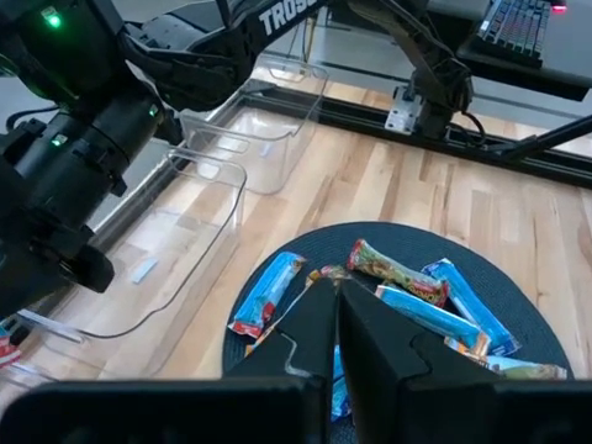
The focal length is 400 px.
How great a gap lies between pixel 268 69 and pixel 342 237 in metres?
0.500

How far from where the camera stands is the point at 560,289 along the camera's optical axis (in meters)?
0.511

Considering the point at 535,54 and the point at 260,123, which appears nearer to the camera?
the point at 260,123

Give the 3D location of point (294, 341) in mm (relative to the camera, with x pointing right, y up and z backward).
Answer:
(0, -21, -69)

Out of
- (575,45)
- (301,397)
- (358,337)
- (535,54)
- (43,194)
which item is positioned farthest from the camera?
(575,45)

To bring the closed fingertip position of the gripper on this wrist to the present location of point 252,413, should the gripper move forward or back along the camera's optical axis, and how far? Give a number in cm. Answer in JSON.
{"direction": "back", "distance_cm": 7.4}

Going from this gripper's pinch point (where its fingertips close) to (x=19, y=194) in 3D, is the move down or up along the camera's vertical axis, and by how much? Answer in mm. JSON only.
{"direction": "up", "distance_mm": 35}

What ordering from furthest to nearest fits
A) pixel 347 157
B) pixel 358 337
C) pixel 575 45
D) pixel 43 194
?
pixel 575 45 > pixel 347 157 > pixel 43 194 > pixel 358 337

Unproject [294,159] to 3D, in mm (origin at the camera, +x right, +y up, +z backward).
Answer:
(-3, 101, -651)

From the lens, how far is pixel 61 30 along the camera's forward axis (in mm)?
223

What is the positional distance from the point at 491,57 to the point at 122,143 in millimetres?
865

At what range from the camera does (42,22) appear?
0.707ft

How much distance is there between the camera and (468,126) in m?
0.766

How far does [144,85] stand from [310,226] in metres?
0.325

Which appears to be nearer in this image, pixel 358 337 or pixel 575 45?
pixel 358 337

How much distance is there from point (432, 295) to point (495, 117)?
50.4cm

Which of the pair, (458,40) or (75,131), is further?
(458,40)

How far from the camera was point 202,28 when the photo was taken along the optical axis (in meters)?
0.301

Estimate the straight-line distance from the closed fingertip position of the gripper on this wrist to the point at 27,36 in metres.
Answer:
0.226

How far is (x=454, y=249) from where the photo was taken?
546 millimetres

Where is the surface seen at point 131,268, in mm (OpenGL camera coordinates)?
(-204, -58, -495)

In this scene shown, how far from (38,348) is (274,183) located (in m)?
0.371

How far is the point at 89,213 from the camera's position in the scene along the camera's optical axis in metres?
0.267

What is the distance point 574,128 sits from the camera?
61.3cm

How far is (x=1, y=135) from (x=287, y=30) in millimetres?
229

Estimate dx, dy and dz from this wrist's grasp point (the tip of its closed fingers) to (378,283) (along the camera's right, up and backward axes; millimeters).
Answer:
(91, -56, -387)

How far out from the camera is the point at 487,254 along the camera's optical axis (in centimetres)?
54.6
